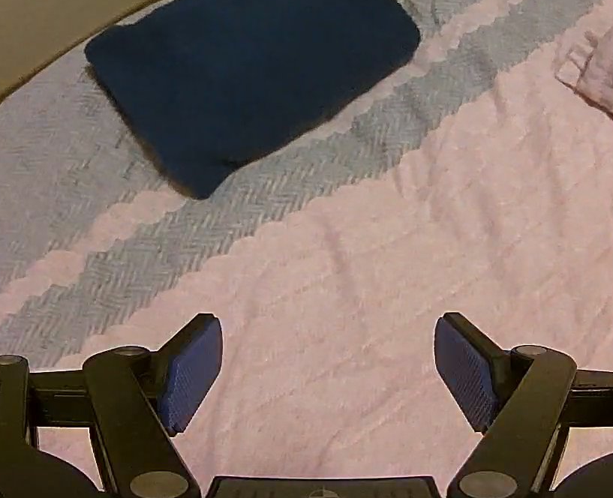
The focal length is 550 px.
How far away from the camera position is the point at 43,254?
19.38 inches

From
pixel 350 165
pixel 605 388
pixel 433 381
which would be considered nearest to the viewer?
pixel 605 388

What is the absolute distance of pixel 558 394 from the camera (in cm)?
7.9

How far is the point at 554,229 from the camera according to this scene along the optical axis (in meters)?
0.465

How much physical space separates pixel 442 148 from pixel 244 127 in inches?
7.38

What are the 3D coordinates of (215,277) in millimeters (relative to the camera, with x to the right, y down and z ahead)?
(-77, 25, 472)

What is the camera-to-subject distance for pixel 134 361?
94 mm

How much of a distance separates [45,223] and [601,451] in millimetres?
523

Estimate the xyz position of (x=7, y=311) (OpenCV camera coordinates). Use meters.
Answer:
(-0.279, 0.065, 0.469)

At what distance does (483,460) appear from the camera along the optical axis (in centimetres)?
6.5

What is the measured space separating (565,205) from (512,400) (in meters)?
0.446

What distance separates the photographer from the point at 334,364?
438 mm

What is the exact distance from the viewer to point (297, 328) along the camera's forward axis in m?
0.452

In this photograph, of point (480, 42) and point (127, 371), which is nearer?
point (127, 371)

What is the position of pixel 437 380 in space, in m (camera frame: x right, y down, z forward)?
(0.104, 0.106, 0.429)

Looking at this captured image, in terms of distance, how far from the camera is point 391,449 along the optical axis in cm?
40.6

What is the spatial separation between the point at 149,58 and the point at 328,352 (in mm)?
340

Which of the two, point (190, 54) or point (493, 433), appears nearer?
point (493, 433)

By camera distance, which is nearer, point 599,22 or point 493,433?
point 493,433

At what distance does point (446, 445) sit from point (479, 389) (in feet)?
1.111

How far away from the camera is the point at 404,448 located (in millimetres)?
405

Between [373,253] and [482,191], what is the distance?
11.7 cm

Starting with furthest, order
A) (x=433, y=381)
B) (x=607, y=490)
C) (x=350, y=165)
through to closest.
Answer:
(x=350, y=165), (x=433, y=381), (x=607, y=490)
